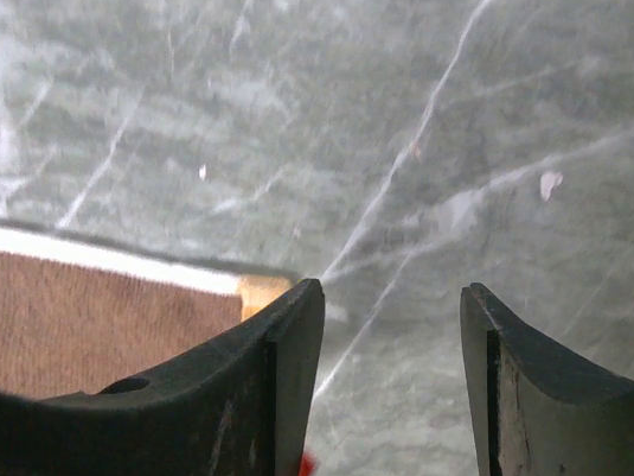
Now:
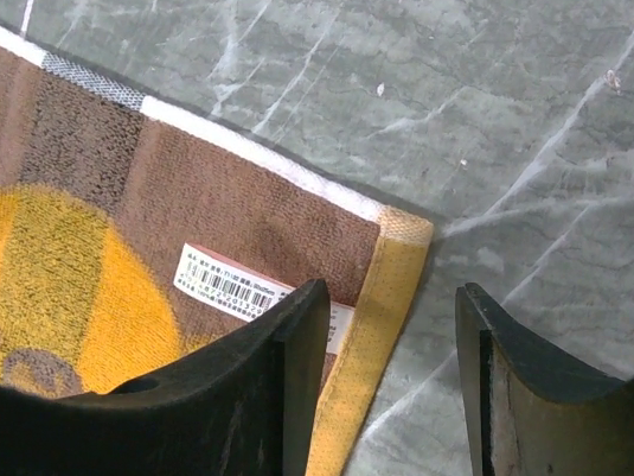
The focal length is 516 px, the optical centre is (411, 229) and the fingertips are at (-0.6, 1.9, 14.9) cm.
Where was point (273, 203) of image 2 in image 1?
[117, 300]
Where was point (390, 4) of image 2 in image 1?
[198, 87]
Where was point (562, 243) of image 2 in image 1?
[392, 289]
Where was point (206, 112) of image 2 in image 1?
out of view
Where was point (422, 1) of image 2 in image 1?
[232, 85]
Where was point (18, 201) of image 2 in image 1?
out of view
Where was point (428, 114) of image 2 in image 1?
[256, 192]
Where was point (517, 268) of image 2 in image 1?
[358, 316]
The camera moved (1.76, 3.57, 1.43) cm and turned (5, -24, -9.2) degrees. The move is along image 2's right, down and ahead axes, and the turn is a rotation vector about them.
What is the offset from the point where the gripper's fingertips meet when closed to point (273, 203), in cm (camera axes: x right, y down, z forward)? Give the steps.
Same point in image 1: (117, 300)
Lens distortion: small
With the camera's turn undone = (117, 300) rotated by (-5, 24, 9.2) degrees = (348, 308)
Disparity in y = 308 - 203 = 105 px
Pixels from centre = 308 - 229 = 79 px
Depth = (focal length * move down - pixels from centre * move ahead) / disparity = (516 * 3.57 - 79 * 1.43) / 105 = (1842.12 - 112.97) / 105 = 1729.15 / 105 = 16.5 cm
Right of the camera = (x - centre x) * depth / focal length = (273 - 411) * 16.5 / 516 = -4.4 cm
Down from the camera = (y - centre y) * depth / focal length = (203 - 229) * 16.5 / 516 = -0.8 cm
From the fingertips = (right, down, depth) - fingertips = (-4.4, -0.8, 16.5) - (-0.6, 1.9, 14.9) = (-3.8, -2.7, 1.6) cm
Between the fingers? no
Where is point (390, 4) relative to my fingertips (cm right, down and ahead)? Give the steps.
Same point in image 1: (198, 87)
Lens distortion: small
With the camera's turn undone = (198, 87) rotated by (-5, 24, 9.2) degrees = (446, 130)
Disparity in y = 130 - 4 = 126 px
Pixels from centre = 130 - 229 = -99 px
Depth = (focal length * move down - pixels from centre * move ahead) / disparity = (516 * 3.57 - (-99) * 1.43) / 126 = (1842.12 - (-141.57)) / 126 = 1983.69 / 126 = 15.7 cm
Right of the camera = (x - centre x) * depth / focal length = (390 - 411) * 15.7 / 516 = -0.6 cm
Down from the camera = (y - centre y) * depth / focal length = (4 - 229) * 15.7 / 516 = -6.8 cm
From the fingertips = (right, down, depth) - fingertips = (-0.6, -6.8, 15.7) - (-0.6, 1.9, 14.9) = (0.0, -8.7, 0.8) cm
Between the fingers? no
